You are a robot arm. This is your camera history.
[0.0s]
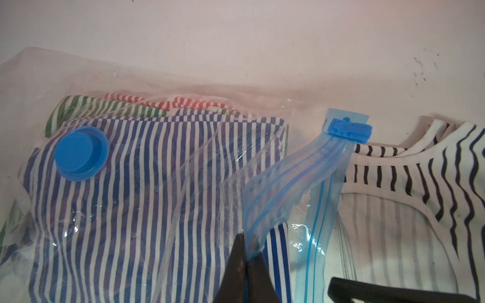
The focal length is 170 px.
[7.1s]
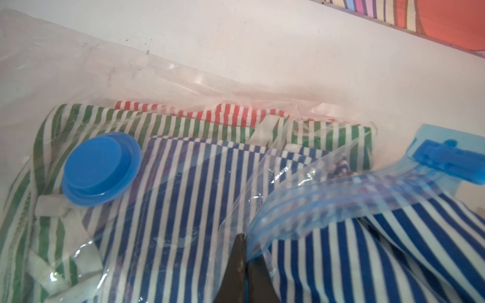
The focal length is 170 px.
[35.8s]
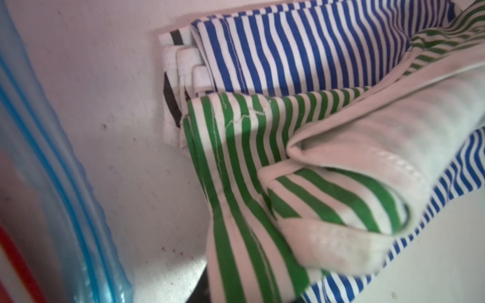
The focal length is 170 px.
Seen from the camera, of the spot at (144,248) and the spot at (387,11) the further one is the spot at (387,11).
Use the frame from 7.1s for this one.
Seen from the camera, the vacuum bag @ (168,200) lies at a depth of 13.7 cm.
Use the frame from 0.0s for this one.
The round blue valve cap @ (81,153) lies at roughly 16.0 cm from the camera.
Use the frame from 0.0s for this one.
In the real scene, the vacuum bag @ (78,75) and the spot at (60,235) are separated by 20.9 cm, point to point.
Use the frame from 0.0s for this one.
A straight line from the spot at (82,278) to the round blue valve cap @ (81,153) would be 11.3 cm long.
